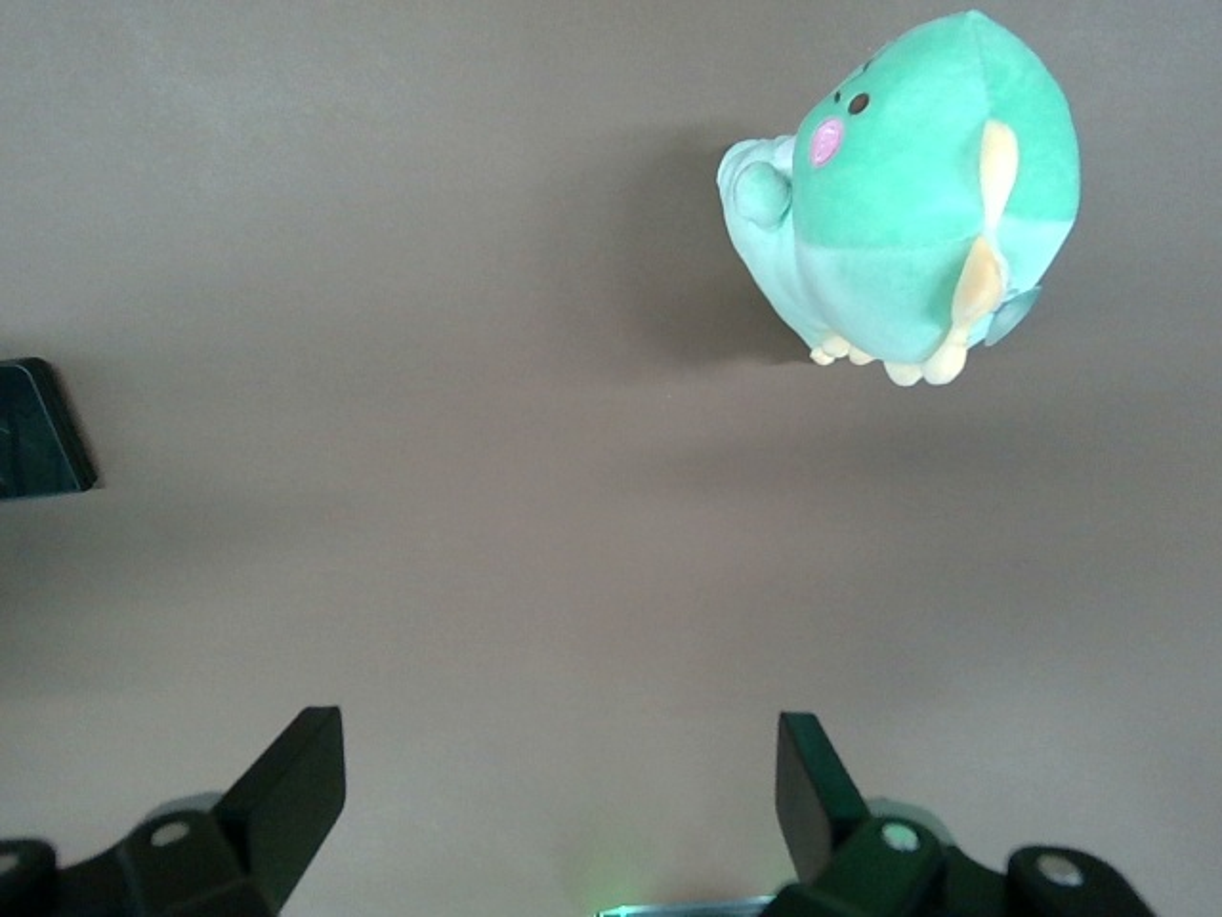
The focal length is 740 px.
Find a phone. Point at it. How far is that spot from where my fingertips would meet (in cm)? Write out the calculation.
Where the fingertips would meet: pixel (567, 730), depth ≈ 16.4 cm
Phone: pixel (35, 426), depth ≈ 43.8 cm
Forward = object depth - fingertip depth = 43.8 - 16.4 = 27.4 cm
Right of the fingertips ≈ -33.6 cm
Down from the fingertips ≈ -8.0 cm
Distance = √(forward² + right² + down²) = √(27.4² + (-33.6)² + (-8.0)²) = 44.1 cm
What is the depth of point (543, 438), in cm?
47.0
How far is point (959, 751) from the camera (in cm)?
58.1
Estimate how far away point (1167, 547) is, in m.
0.52
